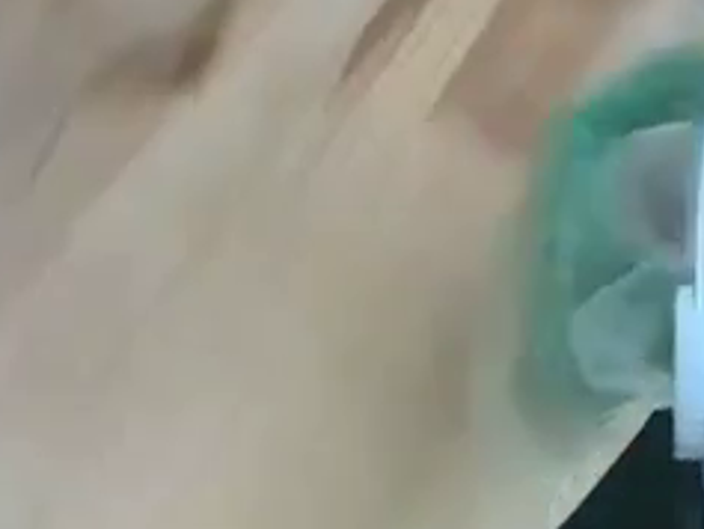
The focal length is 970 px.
### the depth at the spot at pixel <506, 233>? Give it in cm.
From the lens, the spot at pixel <506, 233> is about 24 centimetres away.

### How far does the spot at pixel <259, 120> sit from the spot at pixel <506, 233>? Give it in cm.
Going straight from the spot at pixel <506, 233> to the spot at pixel <259, 120> covers 6 centimetres.

### Say the depth of the spot at pixel <150, 43>. Give it in cm.
Seen from the camera, the spot at pixel <150, 43> lies at a depth of 23 centimetres.

